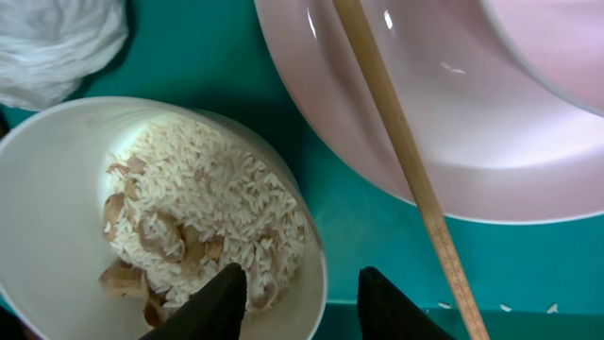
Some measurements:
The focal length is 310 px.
Prompt: If I want the fingers aimed exactly at the chopstick near (416, 170), how do I shift them without going forward, in mm? Count right and up as positive.
Response: [39, 27]

Prompt: The pinkish plate near (511, 143), relative to the gripper: left side or right side?
Response: right

Prompt: what's the side-to-side gap from the fingers to the white bowl near (58, 255)
Measure in mm. Count right as positive.
Response: -97

Prompt: As the gripper's camera sees it, which way, up or down, to aim at the pinkish plate near (511, 143)?
Response: up

